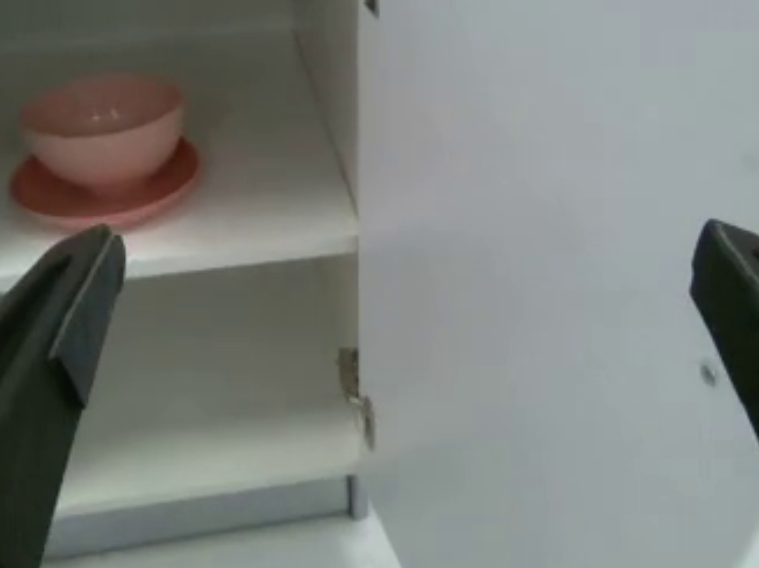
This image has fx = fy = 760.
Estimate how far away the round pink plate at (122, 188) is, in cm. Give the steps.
Real size ≈ 14.6 cm
Edges: (18, 201), (194, 180)
Size in the image = √((194 − 18)² + (201 − 180)²) = 177 px
Distance from the camera = focal length × real size / size in the image = 760 × 14.6 / 177 = 62.7 cm
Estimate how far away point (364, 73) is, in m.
0.52
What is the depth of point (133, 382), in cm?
83.5
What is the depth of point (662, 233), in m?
0.28
